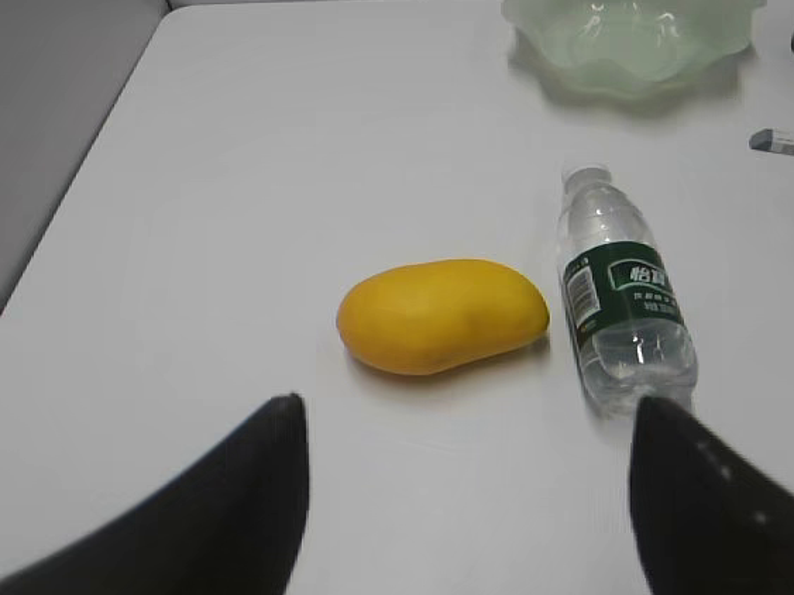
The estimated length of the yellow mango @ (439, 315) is 11.4 centimeters.
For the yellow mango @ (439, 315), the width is 6.2 centimeters.
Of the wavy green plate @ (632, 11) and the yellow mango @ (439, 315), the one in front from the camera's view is the yellow mango.
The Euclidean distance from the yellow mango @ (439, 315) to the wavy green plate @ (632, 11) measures 41.6 centimeters.
